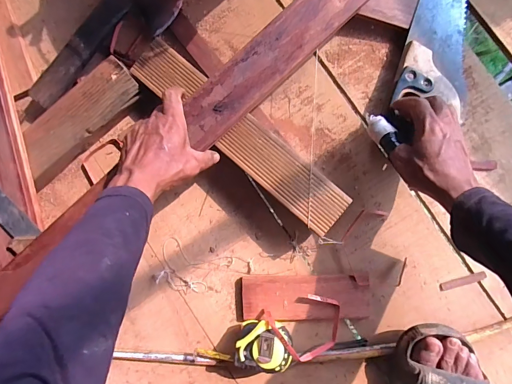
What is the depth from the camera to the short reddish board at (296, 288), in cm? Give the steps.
Opposite edges: (241, 298), (370, 297)
True span across the view ≈ 19.6 cm
Span in the image = √((370 − 241)² + (298 − 297)²) = 129 px
Focal length ≈ 320 px
Depth = focal length × true span / span in the image = 320 × 19.6 / 129 = 48.6 cm
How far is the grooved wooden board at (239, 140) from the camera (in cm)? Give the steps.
Opposite edges: (143, 54), (338, 219)
True span across the view ≈ 36.7 cm
Span in the image = √((338 − 143)² + (219 − 54)²) = 255 px
Depth = focal length × true span / span in the image = 320 × 36.7 / 255 = 46.1 cm
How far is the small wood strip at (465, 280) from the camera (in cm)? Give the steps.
Opposite edges: (439, 288), (486, 274)
True span across the view ≈ 7.2 cm
Span in the image = √((486 − 439)² + (288 − 274)²) = 49 px
Depth = focal length × true span / span in the image = 320 × 7.2 / 49 = 47.0 cm
